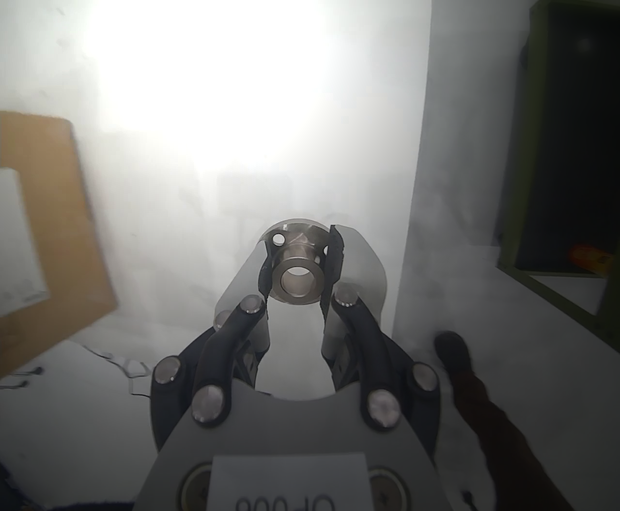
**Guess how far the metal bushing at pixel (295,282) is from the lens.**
13.0 cm.

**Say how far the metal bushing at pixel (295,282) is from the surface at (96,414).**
236.9 cm.

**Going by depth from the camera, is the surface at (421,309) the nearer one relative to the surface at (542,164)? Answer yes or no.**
No.

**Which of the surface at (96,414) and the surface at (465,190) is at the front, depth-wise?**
The surface at (465,190).

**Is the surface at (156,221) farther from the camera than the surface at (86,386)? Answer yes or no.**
No.

